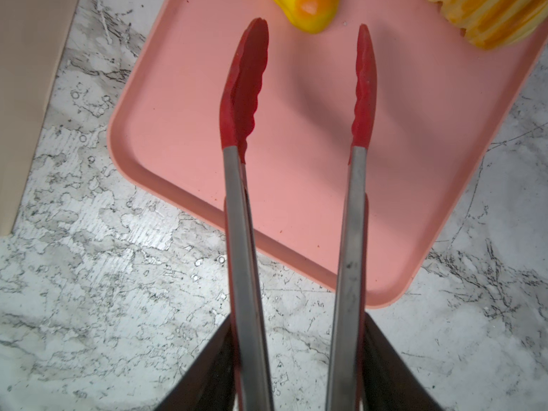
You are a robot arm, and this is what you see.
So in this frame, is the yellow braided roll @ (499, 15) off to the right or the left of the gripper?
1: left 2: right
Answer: 2
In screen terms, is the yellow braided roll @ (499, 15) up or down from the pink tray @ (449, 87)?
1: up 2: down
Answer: 1
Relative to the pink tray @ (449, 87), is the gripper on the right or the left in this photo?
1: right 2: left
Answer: 2
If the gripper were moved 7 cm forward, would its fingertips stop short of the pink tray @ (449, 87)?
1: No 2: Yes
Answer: 2
